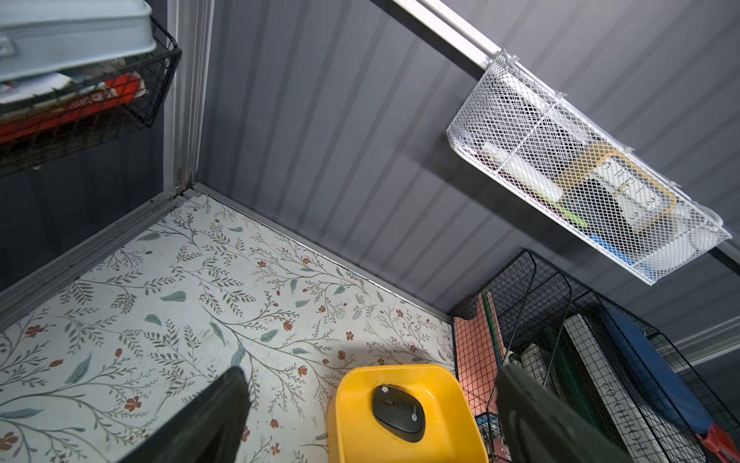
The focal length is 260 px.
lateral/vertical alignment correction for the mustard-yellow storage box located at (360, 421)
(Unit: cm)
1.3 centimeters left and 33.5 centimeters down

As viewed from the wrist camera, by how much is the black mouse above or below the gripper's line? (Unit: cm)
33.7 centimeters down

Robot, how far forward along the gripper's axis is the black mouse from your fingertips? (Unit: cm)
18.1 centimeters

